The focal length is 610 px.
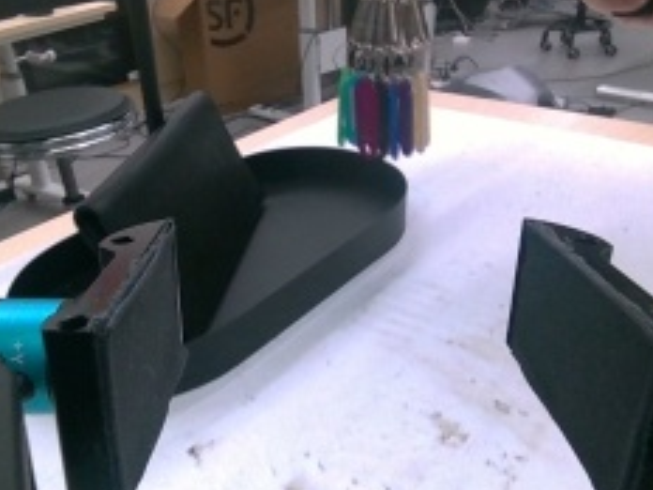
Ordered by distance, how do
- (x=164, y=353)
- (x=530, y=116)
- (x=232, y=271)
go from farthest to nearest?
(x=530, y=116) → (x=232, y=271) → (x=164, y=353)

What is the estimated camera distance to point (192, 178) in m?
0.382

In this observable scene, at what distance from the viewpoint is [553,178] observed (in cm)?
51.6

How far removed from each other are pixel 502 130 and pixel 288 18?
87.87 inches

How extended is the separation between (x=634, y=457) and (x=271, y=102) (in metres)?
2.773

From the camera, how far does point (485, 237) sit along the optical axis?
432mm

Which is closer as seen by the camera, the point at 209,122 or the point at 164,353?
the point at 164,353

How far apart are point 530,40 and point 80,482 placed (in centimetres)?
403.8

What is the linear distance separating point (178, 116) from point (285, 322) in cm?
15.7

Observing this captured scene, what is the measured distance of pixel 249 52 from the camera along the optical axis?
102.78 inches

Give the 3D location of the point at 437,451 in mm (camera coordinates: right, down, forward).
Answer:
(48, 90, 266)

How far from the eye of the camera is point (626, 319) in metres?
0.078

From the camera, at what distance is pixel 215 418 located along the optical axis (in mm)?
287

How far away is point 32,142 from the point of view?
3.464 feet

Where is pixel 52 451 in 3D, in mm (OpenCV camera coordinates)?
(-126, 95, 270)

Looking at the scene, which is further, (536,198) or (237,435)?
(536,198)

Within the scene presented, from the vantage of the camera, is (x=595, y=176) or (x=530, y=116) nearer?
(x=595, y=176)

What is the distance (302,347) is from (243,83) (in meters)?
2.467

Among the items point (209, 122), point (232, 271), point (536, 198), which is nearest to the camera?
point (232, 271)

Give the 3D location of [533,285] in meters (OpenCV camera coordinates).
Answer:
(0.035, 0.007, 0.105)

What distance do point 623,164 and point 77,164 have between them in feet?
6.873

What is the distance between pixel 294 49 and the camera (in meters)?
2.719

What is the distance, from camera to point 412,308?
1.182ft
